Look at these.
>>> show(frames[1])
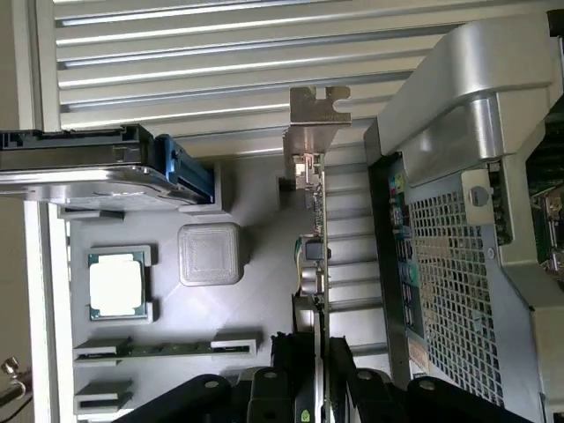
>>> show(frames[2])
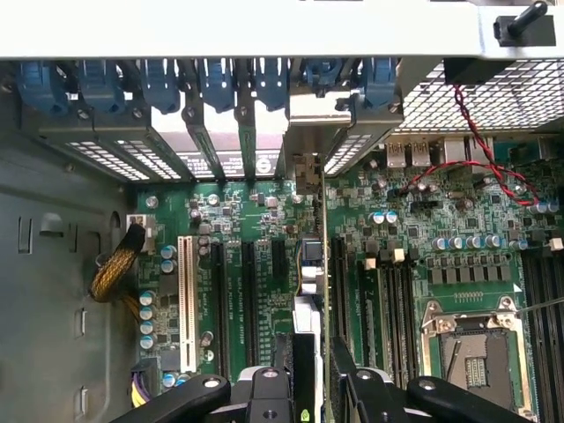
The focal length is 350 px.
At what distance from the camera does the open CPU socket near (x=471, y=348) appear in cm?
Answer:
24.3 centimeters from the camera.
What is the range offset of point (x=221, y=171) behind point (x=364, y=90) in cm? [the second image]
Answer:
Point (x=221, y=171) is farther by 8.9 centimeters.
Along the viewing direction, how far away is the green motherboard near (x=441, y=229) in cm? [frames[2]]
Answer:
Roughly 25.2 centimeters.
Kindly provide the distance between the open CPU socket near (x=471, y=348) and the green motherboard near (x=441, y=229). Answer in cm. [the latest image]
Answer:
About 8.6 centimeters apart.
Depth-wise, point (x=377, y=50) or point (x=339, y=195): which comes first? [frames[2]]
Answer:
Closer: point (x=377, y=50)
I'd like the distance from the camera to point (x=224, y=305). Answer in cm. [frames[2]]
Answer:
The depth is 23.3 centimeters.
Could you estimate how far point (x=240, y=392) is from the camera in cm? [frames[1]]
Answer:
Close to 10.1 centimeters.
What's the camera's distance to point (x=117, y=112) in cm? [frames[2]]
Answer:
It's roughly 12.9 centimeters from the lens.
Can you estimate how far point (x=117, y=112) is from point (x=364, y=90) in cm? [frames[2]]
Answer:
It's about 9.4 centimeters.
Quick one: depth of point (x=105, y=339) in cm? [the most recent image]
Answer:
The depth is 19.7 centimeters.
